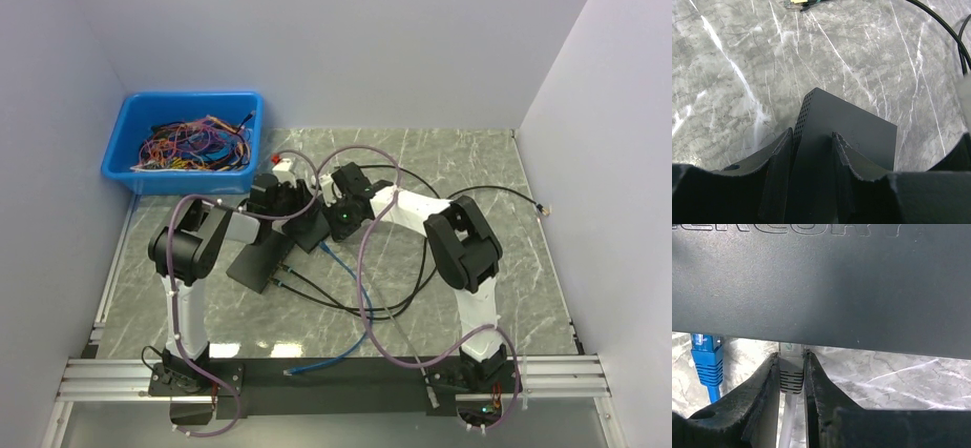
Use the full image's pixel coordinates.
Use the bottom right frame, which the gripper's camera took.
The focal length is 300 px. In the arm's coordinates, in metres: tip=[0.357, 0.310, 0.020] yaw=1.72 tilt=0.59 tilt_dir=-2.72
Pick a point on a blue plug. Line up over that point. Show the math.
Blue plug: pixel (707, 355)
Spot straight below the gripper: (791, 358)
Error right in the picture ≈ -0.040 m
Error up in the picture ≈ 0.004 m
Picture right, in the arm's axes = (cos(yaw), sin(yaw)) = (cos(1.72), sin(1.72)) = (-0.149, 0.989)
Picture up, in the arm's axes = (-sin(yaw), cos(yaw)) = (-0.989, -0.149)
Move = error right × picture right + error up × picture up = -0.040 × (-0.149, 0.989) + 0.004 × (-0.989, -0.149) = (0.002, -0.040) m
Target = tip + move = (0.357, 0.310) + (0.002, -0.040) = (0.359, 0.270) m
Distance to move = √(0.002² + (-0.040)²) = 0.040 m
Lined up before the move (within 0.02 m)? 0.040 ≥ 0.02, so no
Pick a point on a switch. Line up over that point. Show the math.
Switch: pixel (797, 271)
Spot straight below the gripper: (791, 358)
Error right in the picture ≈ 0.008 m
Error up in the picture ≈ 0.047 m
Picture right, in the arm's axes = (cos(yaw), sin(yaw)) = (cos(1.72), sin(1.72)) = (-0.149, 0.989)
Picture up, in the arm's axes = (-sin(yaw), cos(yaw)) = (-0.989, -0.149)
Move = error right × picture right + error up × picture up = 0.008 × (-0.149, 0.989) + 0.047 × (-0.989, -0.149) = (-0.048, 0.001) m
Target = tip + move = (0.357, 0.310) + (-0.048, 0.001) = (0.309, 0.311) m
Distance to move = √((-0.048)² + 0.001²) = 0.048 m
Lined up before the move (within 0.02 m)? 0.048 ≥ 0.02, so no
